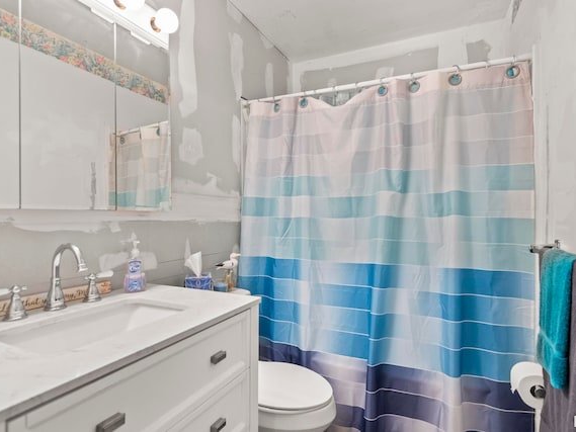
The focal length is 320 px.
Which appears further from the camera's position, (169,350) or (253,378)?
(253,378)

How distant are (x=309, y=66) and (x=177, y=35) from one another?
1.21m

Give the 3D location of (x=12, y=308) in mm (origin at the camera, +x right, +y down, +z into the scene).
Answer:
(-758, 254, 897)

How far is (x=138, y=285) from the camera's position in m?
1.22

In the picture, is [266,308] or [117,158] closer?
[117,158]

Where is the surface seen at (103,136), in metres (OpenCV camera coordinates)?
(-0.68, -0.30, 1.19)

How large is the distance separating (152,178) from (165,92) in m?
0.40

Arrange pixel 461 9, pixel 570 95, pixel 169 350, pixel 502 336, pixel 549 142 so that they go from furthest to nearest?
1. pixel 461 9
2. pixel 502 336
3. pixel 549 142
4. pixel 570 95
5. pixel 169 350

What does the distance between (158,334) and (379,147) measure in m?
1.30

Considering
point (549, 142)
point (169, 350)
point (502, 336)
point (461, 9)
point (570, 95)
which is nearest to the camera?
point (169, 350)

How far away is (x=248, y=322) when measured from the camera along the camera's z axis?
1089mm

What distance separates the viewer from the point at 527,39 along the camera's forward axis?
1.40 meters

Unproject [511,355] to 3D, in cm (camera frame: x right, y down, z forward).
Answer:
(99, 62, 136)

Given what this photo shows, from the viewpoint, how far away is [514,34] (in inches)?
64.6

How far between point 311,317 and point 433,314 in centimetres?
64

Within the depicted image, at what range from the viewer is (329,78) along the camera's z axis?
2395mm

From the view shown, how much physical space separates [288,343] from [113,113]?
4.70ft

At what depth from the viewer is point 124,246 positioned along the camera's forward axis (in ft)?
4.20

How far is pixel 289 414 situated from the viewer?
50.3 inches

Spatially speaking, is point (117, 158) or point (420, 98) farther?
point (420, 98)

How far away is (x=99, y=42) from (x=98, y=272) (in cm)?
84

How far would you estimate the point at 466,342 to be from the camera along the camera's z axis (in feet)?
4.70

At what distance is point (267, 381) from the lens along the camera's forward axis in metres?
1.49
